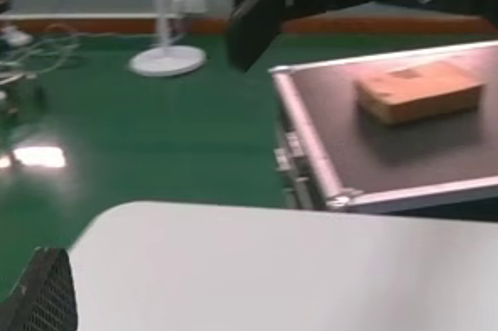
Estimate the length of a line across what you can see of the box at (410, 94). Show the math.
True size ≈ 27.6 cm
Edges: (360, 103), (480, 82)
Apparent size = √((480 − 360)² + (103 − 82)²) = 122 px
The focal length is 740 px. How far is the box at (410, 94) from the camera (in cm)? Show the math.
Distance = focal length × true size / apparent size = 740 × 27.6 / 122 = 167.4 cm
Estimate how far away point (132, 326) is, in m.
0.682
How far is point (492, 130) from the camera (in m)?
1.557
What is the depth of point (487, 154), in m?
1.472
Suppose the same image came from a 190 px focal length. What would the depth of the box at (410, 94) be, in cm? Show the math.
Distance = focal length × true size / apparent size = 190 × 27.6 / 122 = 43.0 cm
